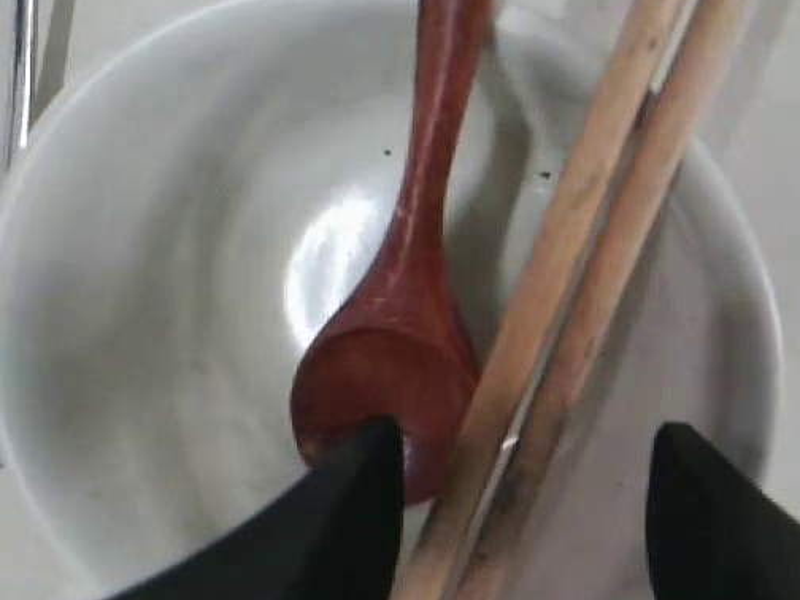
Fingertips: closer than 2.8 centimeters to the spoon at (397, 361)? nope
How much more must the gripper move forward for its fingers to be level with the chopsticks at (611, 232)? 1.8 centimeters
If I'm the end effector, what's the offset to the bowl at (143, 248) from my fingertips? left: 6.9 centimeters / up: 2.8 centimeters / forward: 4.0 centimeters
To get the tool pointing straight at the chopsticks at (611, 232), which way do I go and by how much? right: 1.5 centimeters / up: 3.7 centimeters
